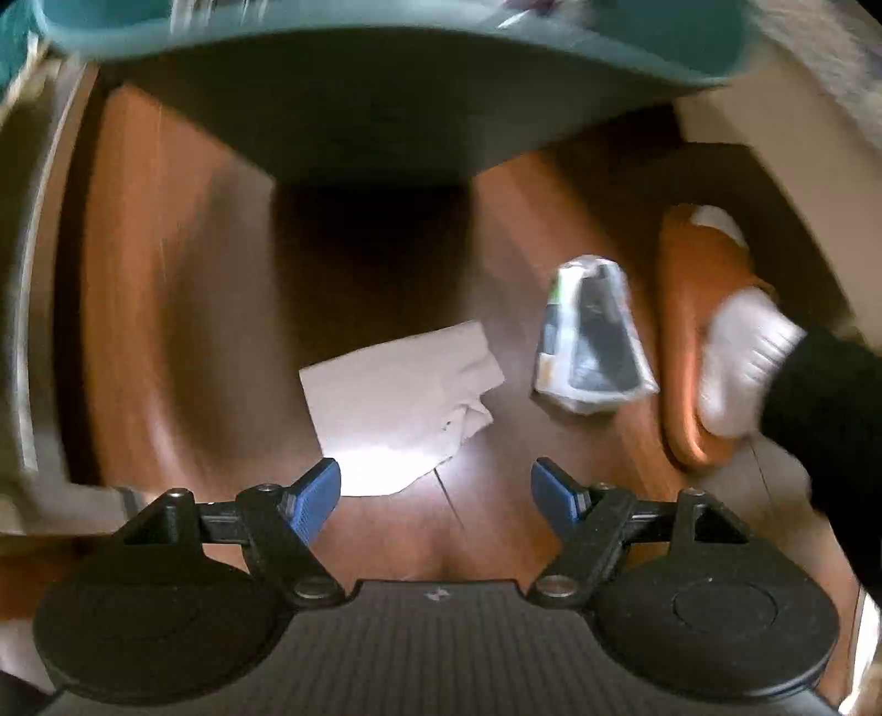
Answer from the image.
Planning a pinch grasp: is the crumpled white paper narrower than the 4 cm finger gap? no
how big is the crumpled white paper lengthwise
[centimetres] around 13.3 cm
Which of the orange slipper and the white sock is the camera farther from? the orange slipper
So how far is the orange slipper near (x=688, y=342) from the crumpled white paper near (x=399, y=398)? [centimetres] around 23.0 cm
